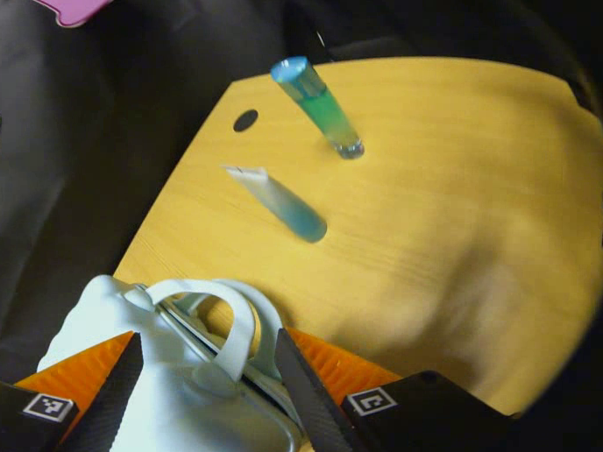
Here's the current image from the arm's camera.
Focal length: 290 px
1. Locate the wooden table with one point. Not visible? Then just say "missing".
(441, 250)
2. Is point (367, 106) less than 430 millimetres from the camera? Answer yes or no.
yes
